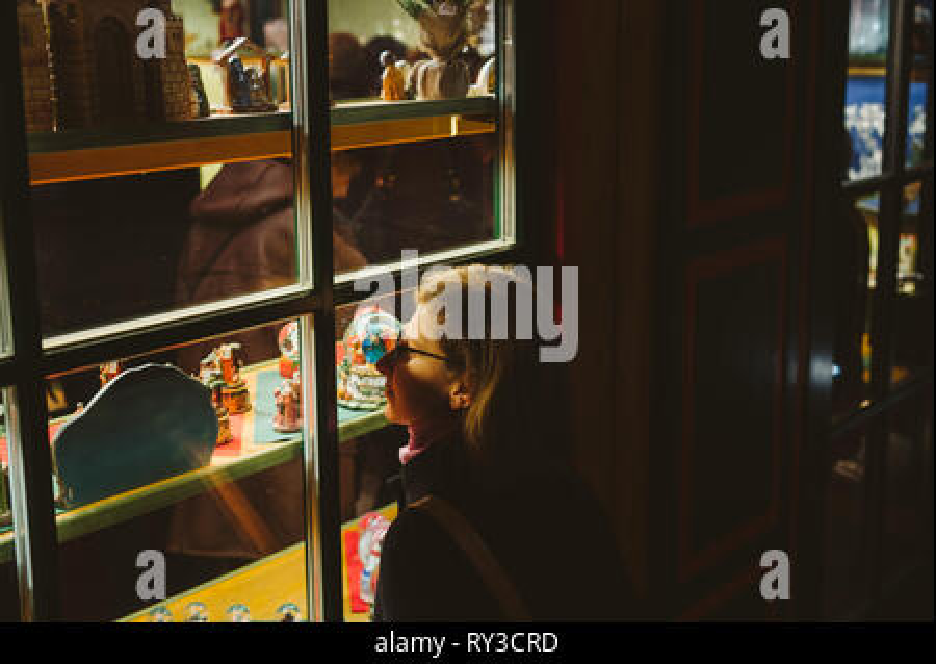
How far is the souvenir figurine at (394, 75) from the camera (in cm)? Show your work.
Opposite edges: (389, 50), (390, 100)
Actual size ≈ 8.0 cm
Apparent size = √((390 − 389)² + (100 − 50)²) = 50 px
Focal length ≈ 1080 px
Distance from the camera = focal length × actual size / apparent size = 1080 × 8.0 / 50 = 172.8 cm
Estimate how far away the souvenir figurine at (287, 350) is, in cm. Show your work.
Opposite edges: (287, 322), (289, 379)
Actual size ≈ 8.4 cm
Apparent size = √((289 − 287)² + (379 − 322)²) = 57 px
Distance from the camera = focal length × actual size / apparent size = 1080 × 8.4 / 57 = 159.2 cm
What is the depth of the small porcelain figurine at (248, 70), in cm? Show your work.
Opposite edges: (243, 36), (243, 113)
Actual size ≈ 10.7 cm
Apparent size = 113 − 36 = 77 px
Distance from the camera = focal length × actual size / apparent size = 1080 × 10.7 / 77 = 150.1 cm
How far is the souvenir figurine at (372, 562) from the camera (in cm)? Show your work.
Opposite edges: (382, 512), (362, 600)
Actual size ≈ 16.2 cm
Apparent size = √((382 − 362)² + (600 − 512)²) = 90 px
Distance from the camera = focal length × actual size / apparent size = 1080 × 16.2 / 90 = 194.4 cm
